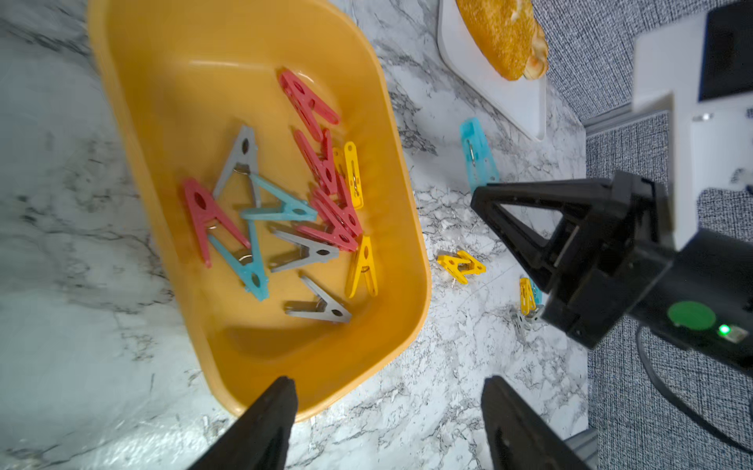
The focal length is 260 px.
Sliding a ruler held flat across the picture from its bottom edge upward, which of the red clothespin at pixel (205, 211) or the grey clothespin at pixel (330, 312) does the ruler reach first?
the grey clothespin
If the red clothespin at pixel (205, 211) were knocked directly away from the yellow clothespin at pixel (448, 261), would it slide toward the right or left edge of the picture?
left
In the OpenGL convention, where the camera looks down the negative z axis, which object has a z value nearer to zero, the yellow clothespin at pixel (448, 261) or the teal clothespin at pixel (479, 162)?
the teal clothespin
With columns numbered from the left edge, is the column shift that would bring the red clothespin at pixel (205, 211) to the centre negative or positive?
positive
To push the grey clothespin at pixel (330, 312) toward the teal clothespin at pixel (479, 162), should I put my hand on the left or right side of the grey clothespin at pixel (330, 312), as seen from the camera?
left
